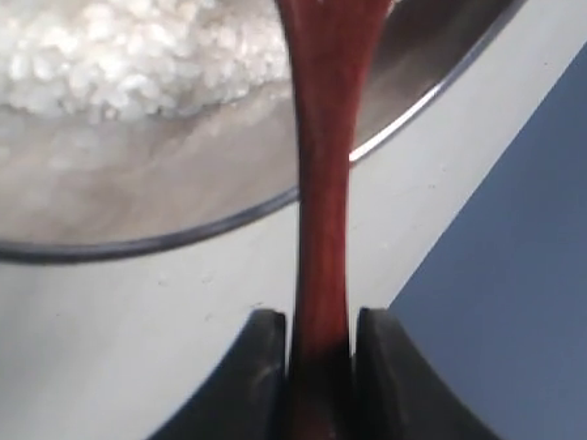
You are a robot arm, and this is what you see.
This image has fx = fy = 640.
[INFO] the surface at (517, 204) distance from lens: 0.442 m
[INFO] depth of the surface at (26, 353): 0.215 m
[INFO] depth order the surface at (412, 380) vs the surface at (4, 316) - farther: the surface at (4, 316)
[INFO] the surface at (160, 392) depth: 0.306 m
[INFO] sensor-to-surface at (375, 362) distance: 0.096 m
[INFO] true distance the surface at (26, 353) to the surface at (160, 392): 0.101 m
